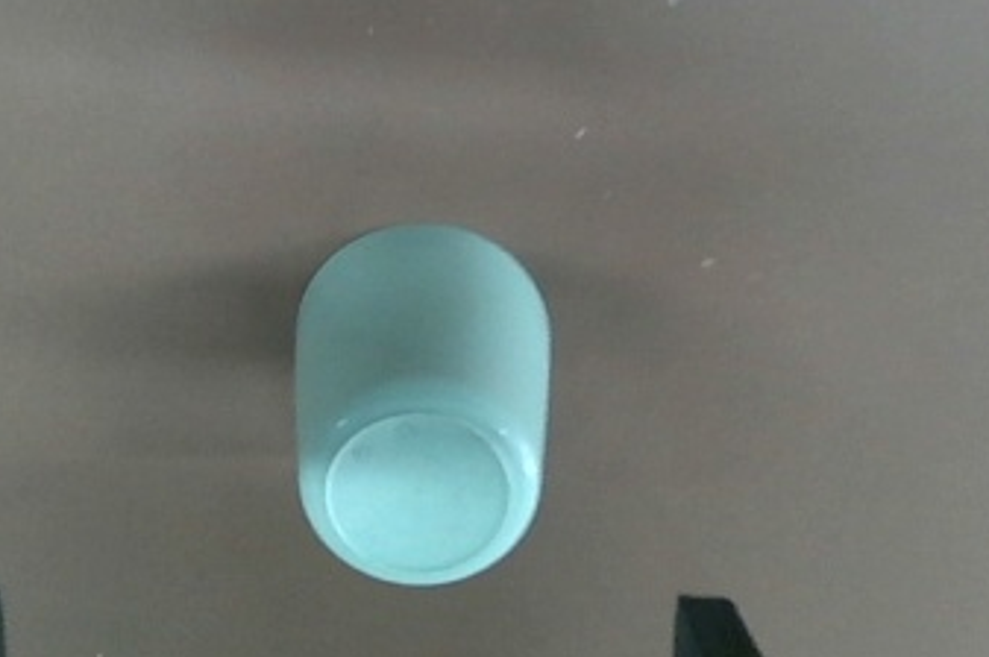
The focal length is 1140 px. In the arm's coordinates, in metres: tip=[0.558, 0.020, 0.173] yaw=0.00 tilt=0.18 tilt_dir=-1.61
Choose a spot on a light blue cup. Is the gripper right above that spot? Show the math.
Light blue cup: at (424, 324)
Spot straight below the gripper: (384, 277)
Error right in the picture ≈ 0.010 m
Error up in the picture ≈ -0.004 m
Picture right, in the arm's axes = (cos(yaw), sin(yaw)) = (cos(0.00), sin(0.00)) = (1.000, 0.000)
Picture up, in the arm's axes = (-sin(yaw), cos(yaw)) = (0.000, 1.000)
Move = error right × picture right + error up × picture up = 0.010 × (1.000, 0.000) + (-0.004) × (0.000, 1.000) = (0.010, -0.004) m
New position = tip + move = (0.558, 0.020) + (0.010, -0.004) = (0.568, 0.016) m
Length of the move = √(0.010² + (-0.004)²) = 0.011 m
Lined up (within 0.02 m)? 0.011 < 0.02, so yes
